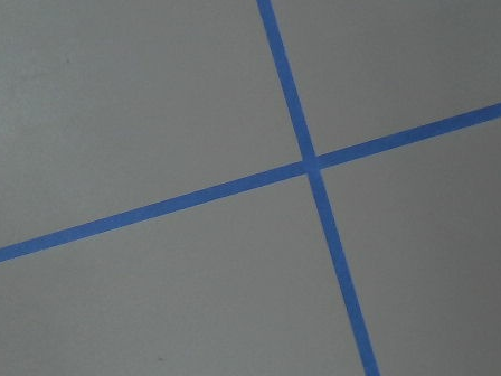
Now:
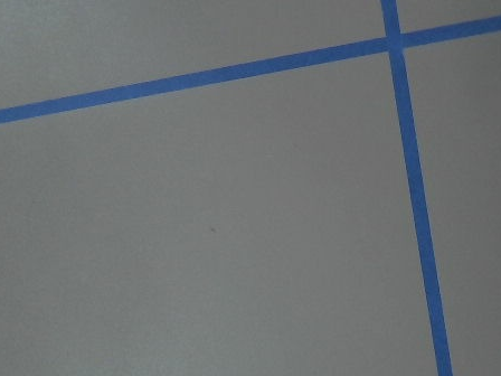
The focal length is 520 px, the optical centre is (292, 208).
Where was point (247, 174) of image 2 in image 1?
[187, 302]
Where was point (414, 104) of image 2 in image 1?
[337, 220]
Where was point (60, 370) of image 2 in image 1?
out of view
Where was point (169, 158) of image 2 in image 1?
[110, 295]
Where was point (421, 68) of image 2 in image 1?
[338, 186]
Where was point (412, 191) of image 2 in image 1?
[346, 303]
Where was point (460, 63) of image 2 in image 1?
[374, 177]
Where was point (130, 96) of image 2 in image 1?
[68, 240]
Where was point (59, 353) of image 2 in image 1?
out of view
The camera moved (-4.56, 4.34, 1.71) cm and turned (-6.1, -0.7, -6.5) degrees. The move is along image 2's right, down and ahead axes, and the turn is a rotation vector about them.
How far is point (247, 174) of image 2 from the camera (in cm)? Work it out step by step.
In image 1: (187, 302)
Lens distortion: small
With the camera's turn undone = (187, 302) rotated by (6.1, 0.7, 6.5) degrees = (188, 234)
Shift in y = 234 - 174 = 60 px
Pixels from centre = 234 - 208 = 26 px
Depth = (focal length * move down - pixels from centre * move ahead) / shift = (520 * 4.34 - 26 * 1.71) / 60 = (2256.8 - 44.46) / 60 = 2212.34 / 60 = 36.9 cm
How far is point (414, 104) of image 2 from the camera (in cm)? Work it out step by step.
In image 1: (337, 220)
Lens distortion: small
With the camera's turn undone = (337, 220) rotated by (6.1, 0.7, 6.5) degrees = (345, 170)
Shift in x = 345 - 414 = -69 px
Pixels from centre = 345 - 292 = 53 px
Depth = (focal length * move right - pixels from centre * move ahead) / shift = (520 * (-4.56) - 53 * 1.71) / (-69) = (-2371.2 - 90.63) / (-69) = -2461.83 / (-69) = 35.7 cm
